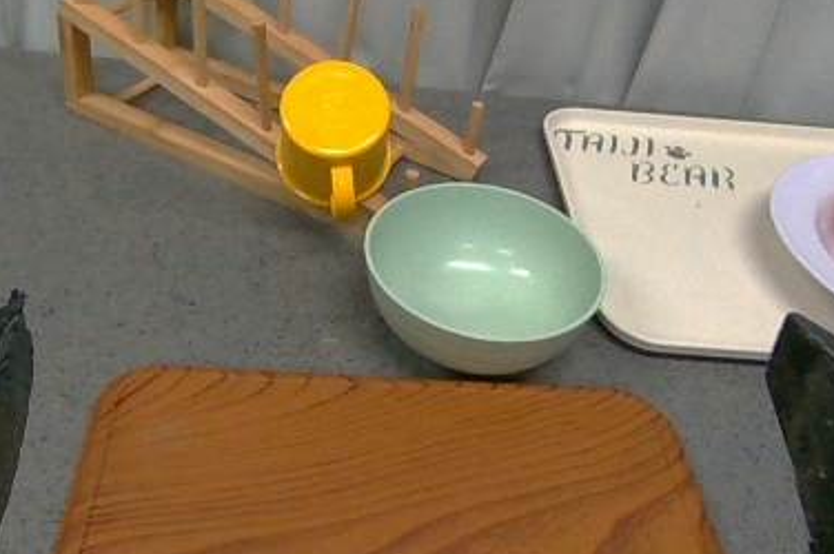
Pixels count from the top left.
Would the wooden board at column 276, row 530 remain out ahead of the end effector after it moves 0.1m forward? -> yes
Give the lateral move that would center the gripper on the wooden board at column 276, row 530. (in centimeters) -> 2.6cm to the left
